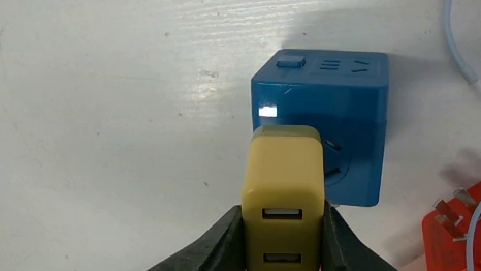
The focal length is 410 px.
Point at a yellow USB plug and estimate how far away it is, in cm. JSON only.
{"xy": [284, 176], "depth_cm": 12.9}
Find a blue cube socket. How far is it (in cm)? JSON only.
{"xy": [325, 90], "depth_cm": 16.6}
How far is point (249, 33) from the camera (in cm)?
22.0
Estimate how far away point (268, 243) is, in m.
0.11
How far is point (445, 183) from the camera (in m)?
0.24
